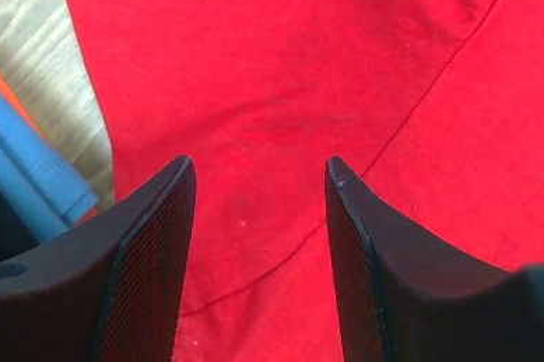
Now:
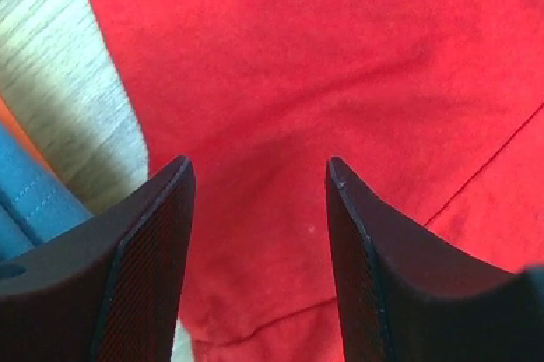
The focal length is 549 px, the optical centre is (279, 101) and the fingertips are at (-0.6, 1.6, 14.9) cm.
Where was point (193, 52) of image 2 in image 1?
[147, 72]
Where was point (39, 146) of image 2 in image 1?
[50, 137]
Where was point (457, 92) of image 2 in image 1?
[342, 112]
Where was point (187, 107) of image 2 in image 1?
[142, 113]
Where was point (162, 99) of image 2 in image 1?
[124, 107]
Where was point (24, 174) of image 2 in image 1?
[38, 151]
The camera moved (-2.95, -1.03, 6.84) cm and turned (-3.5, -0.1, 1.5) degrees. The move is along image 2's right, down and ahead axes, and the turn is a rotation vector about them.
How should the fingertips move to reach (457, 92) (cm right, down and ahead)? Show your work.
Same point in image 1: (342, 112)
Lens distortion: small
Without the rotation = (342, 112) rotated by (3.5, 0.1, -1.5) degrees = (343, 77)
Disparity in x = 343 - 457 = -114 px
Pixels from centre = 343 - 279 = 64 px
Depth = (focal length * move right - pixels from centre * move ahead) / disparity = (549 * (-2.95) - 64 * 6.84) / (-114) = (-1619.55 - 437.76) / (-114) = -2057.31 / (-114) = 18.0 cm
Right of the camera = (x - centre x) * depth / focal length = (457 - 279) * 18.0 / 549 = 5.8 cm
Down from the camera = (y - centre y) * depth / focal length = (92 - 101) * 18.0 / 549 = -0.3 cm
Offset = (right, down, depth) - fingertips = (5.8, -0.3, 18.0) - (-0.6, 1.6, 14.9) = (6.4, -1.9, 3.1) cm
Between the fingers? no
